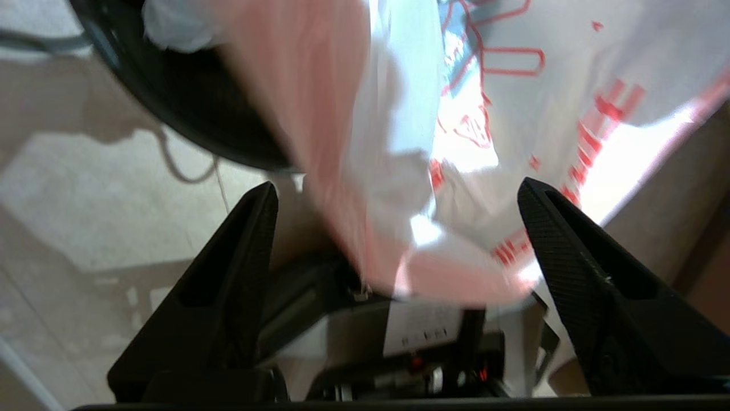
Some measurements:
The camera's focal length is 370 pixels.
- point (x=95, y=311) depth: 61.8 cm
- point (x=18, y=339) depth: 60.4 cm
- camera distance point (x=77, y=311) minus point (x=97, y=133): 13.9 cm
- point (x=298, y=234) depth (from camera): 63.3 cm
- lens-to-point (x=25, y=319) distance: 58.8 cm
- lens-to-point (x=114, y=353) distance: 67.1 cm
